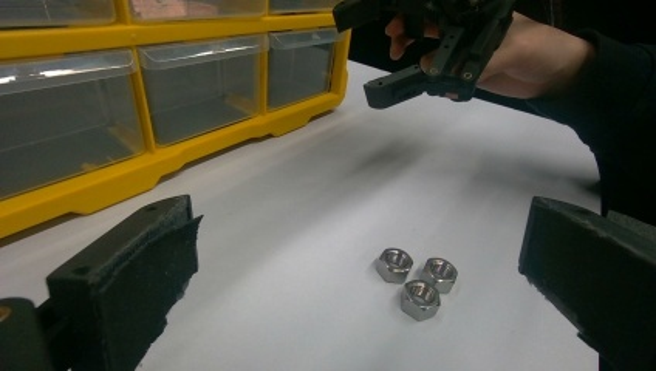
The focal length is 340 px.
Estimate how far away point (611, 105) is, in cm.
29.1
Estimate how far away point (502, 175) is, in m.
0.364
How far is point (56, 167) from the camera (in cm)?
22.3
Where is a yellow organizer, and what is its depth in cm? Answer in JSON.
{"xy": [95, 56], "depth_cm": 20.5}
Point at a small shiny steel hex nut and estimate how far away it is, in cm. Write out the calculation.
Pixel: (438, 274)
Opposite edges: (426, 264), (452, 283)
Size in pixels = √((452 − 426)² + (283 − 264)²) = 32 px
Real size ≈ 2.0 cm
Depth = focal length × real size ÷ size in pixels = 340 × 2.0 ÷ 32 = 21.2 cm
